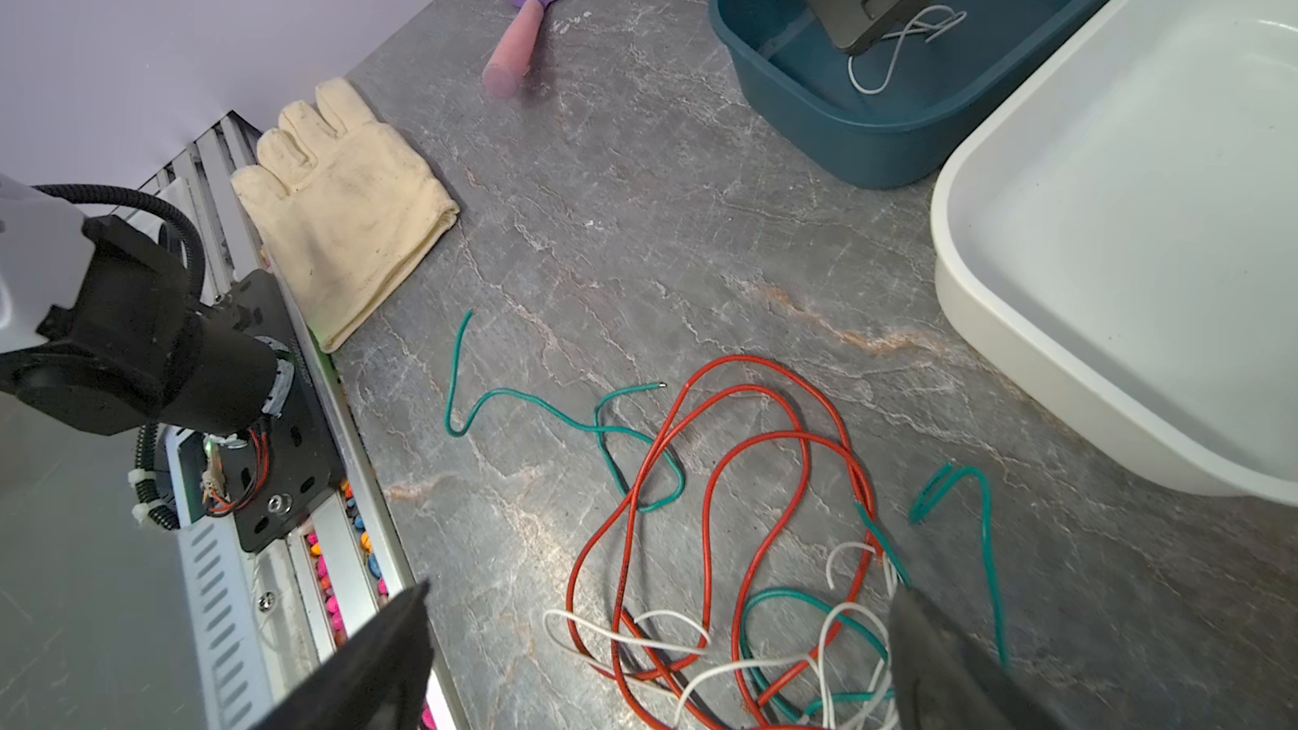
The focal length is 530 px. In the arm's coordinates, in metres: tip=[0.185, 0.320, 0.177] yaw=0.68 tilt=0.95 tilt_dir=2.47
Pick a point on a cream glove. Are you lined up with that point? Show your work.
Cream glove: pixel (346, 204)
Spot straight below the gripper: (759, 600)
Offset right in the picture ≈ -0.292 m
Offset up in the picture ≈ 0.258 m
Picture right, in the arm's axes = (cos(yaw), sin(yaw)) = (cos(0.68), sin(0.68)) = (0.778, 0.629)
Picture up, in the arm's axes = (-sin(yaw), cos(yaw)) = (-0.629, 0.778)
Move = offset right × picture right + offset up × picture up = -0.292 × (0.778, 0.629) + 0.258 × (-0.629, 0.778) = (-0.389, 0.017) m
New position = tip + move = (0.185, 0.320) + (-0.389, 0.017) = (-0.204, 0.337) m
Distance to move = √((-0.389)² + 0.017²) = 0.389 m
Lined up (within 0.02 m)? 0.389 ≥ 0.02, so no
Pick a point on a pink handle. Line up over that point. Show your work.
Pink handle: pixel (514, 57)
Spot straight below the gripper: (759, 600)
Offset right in the picture ≈ -0.143 m
Offset up in the picture ≈ 0.335 m
Picture right, in the arm's axes = (cos(yaw), sin(yaw)) = (cos(0.68), sin(0.68)) = (0.778, 0.629)
Picture up, in the arm's axes = (-sin(yaw), cos(yaw)) = (-0.629, 0.778)
Move = offset right × picture right + offset up × picture up = -0.143 × (0.778, 0.629) + 0.335 × (-0.629, 0.778) = (-0.322, 0.171) m
New position = tip + move = (0.185, 0.320) + (-0.322, 0.171) = (-0.137, 0.491) m
Distance to move = √((-0.322)² + 0.171²) = 0.365 m
Already lined up (within 0.02 m)? 0.365 ≥ 0.02, so no
